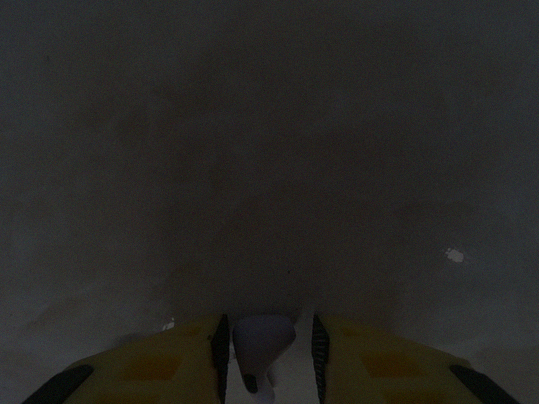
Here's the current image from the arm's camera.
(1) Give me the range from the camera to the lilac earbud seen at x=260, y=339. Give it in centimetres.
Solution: 8.8 cm
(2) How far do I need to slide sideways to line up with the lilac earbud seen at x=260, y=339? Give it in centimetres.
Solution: 0.3 cm to the left
